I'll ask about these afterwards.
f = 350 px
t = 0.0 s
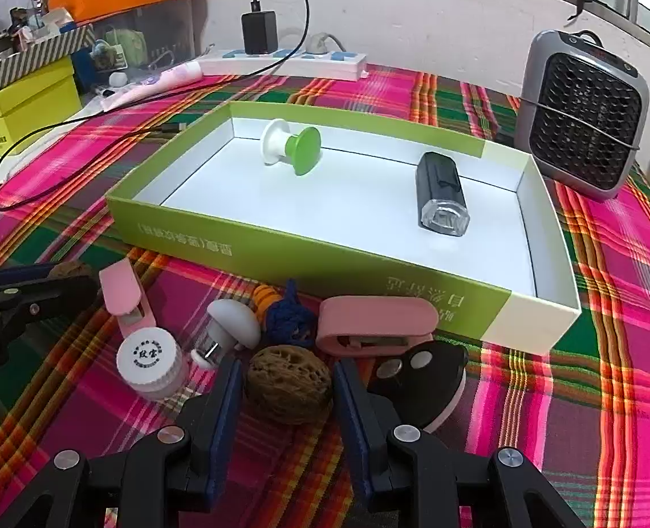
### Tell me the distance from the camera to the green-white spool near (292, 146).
~8.8 inches

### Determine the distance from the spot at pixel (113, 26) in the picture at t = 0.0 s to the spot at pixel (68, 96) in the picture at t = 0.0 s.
~5.9 inches

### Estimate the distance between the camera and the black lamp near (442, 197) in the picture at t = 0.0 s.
~7.5 inches

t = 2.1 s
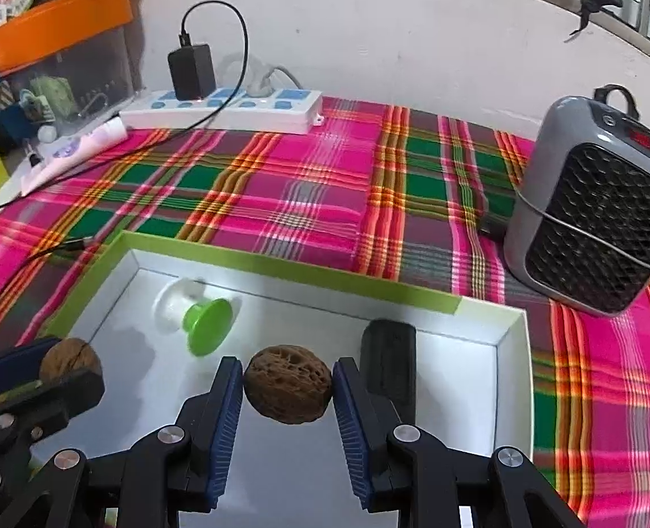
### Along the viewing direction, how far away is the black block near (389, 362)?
~6.1 inches

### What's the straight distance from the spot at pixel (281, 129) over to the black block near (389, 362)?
~10.9 inches

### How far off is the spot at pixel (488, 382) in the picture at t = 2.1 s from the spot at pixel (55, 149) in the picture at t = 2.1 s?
~21.9 inches

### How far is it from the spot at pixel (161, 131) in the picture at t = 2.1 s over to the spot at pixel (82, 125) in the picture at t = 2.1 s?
~7.1 inches

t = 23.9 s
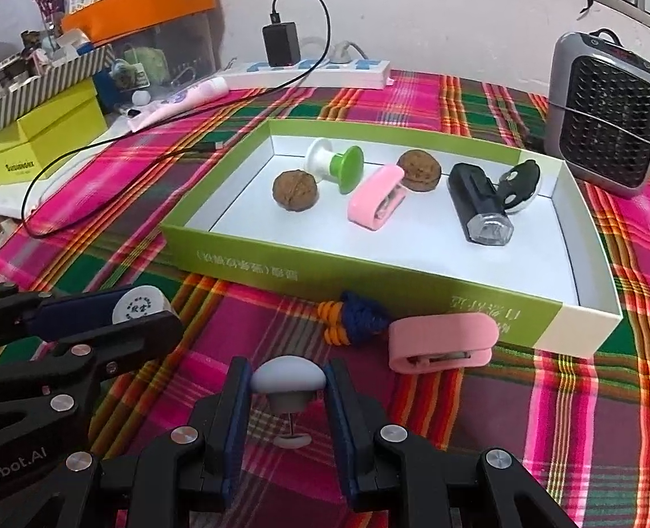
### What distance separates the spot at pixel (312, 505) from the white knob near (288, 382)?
~2.1 inches

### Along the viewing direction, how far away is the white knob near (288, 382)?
~4.1 inches

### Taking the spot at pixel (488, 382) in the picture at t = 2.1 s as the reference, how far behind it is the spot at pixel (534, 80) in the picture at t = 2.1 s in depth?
~8.1 inches

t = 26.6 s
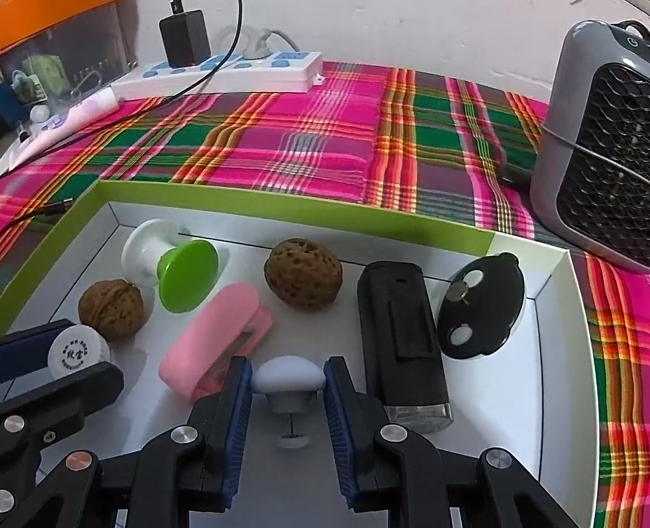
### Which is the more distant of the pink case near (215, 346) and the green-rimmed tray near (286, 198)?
the green-rimmed tray

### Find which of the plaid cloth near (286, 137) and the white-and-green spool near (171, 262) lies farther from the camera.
the plaid cloth

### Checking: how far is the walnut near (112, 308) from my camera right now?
~4.8 inches

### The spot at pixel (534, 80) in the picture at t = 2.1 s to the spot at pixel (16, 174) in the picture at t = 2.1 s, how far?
~28.6 inches

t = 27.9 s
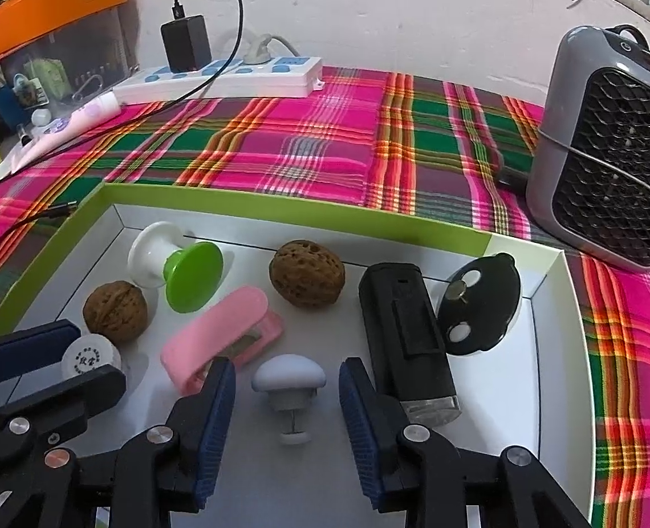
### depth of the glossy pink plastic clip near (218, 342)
~4.6 inches

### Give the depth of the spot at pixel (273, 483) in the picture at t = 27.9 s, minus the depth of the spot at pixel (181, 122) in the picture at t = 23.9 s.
-11.2 inches

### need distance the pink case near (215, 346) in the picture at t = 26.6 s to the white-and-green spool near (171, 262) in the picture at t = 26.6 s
~1.5 inches

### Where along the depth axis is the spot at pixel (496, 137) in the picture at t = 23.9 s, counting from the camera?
~12.1 inches

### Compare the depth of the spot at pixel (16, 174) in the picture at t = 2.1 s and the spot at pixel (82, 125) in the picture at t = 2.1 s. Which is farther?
the spot at pixel (82, 125) in the picture at t = 2.1 s

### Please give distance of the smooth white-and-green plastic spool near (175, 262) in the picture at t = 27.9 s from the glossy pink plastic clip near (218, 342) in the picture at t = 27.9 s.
~1.5 inches

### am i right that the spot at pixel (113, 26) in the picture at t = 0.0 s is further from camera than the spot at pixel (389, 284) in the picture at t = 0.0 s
yep

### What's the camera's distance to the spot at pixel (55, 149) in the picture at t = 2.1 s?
~14.5 inches

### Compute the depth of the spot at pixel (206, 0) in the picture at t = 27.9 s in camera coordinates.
~15.4 inches

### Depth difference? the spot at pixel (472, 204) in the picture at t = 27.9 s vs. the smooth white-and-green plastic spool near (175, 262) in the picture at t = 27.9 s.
~2.8 inches

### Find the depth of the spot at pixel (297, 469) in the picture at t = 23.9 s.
~4.7 inches

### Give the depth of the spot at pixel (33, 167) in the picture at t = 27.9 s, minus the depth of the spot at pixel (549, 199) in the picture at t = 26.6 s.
3.9 inches

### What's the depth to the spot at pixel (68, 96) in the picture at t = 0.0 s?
~14.6 inches

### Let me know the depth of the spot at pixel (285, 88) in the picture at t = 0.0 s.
~14.9 inches

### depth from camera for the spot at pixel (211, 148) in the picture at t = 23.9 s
~12.2 inches

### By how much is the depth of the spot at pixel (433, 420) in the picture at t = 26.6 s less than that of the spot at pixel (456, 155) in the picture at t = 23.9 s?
5.4 inches

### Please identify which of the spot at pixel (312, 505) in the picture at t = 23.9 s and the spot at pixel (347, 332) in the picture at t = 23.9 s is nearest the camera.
the spot at pixel (312, 505) in the picture at t = 23.9 s

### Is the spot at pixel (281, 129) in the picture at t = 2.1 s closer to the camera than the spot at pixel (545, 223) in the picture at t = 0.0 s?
nope

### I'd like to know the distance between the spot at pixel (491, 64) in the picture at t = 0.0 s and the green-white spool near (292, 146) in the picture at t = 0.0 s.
~18.3 inches

